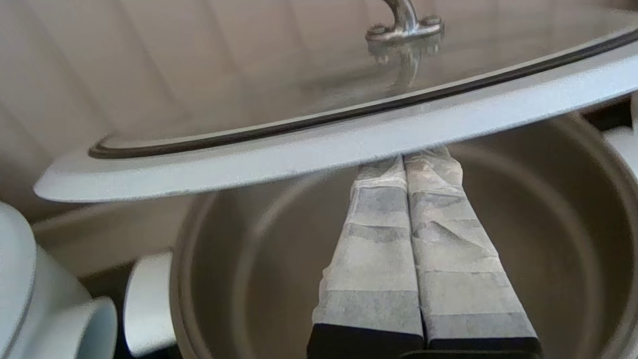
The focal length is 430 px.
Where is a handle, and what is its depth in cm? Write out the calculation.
Position in the image: (147, 316)
Opposite edges: (146, 256), (150, 352)
Span in the image = sqrt((150 - 146)**2 + (352 - 256)**2) = 96 px
Physical span ~ 7.2 cm
Depth = focal length * physical span / span in the image = 430 * 7.2 / 96 = 32.2 cm
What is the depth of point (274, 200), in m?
0.37
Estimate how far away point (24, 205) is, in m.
0.48
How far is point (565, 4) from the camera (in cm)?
48.3
